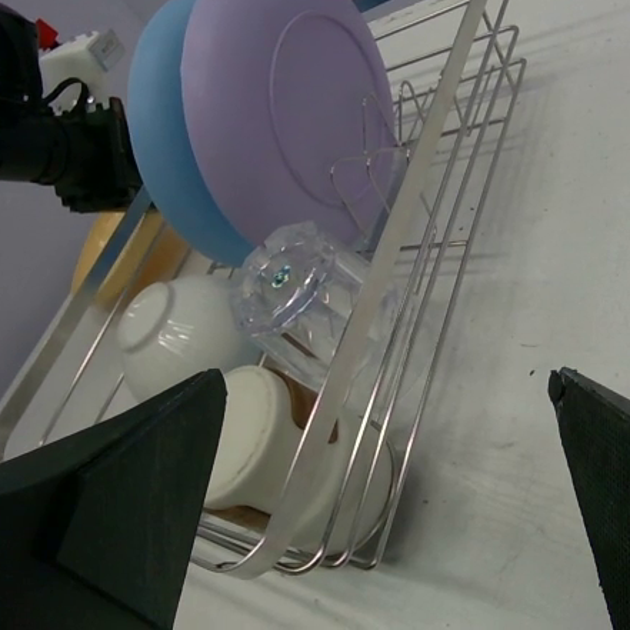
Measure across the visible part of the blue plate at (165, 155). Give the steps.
Actual span ≈ 14.8 cm
Edge pixels: (153, 16), (204, 253)
Span in the image = √((204 − 153)² + (253 − 16)²) = 242 px
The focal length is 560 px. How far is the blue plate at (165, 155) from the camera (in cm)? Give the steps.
Distance = focal length × actual span ÷ span in the image = 560 × 14.8 ÷ 242 = 34.2 cm
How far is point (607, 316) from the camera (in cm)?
29.9
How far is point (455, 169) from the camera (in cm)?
43.8
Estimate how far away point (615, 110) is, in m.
0.376
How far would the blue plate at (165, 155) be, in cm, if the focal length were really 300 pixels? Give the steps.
Distance = focal length × actual span ÷ span in the image = 300 × 14.8 ÷ 242 = 18.3 cm
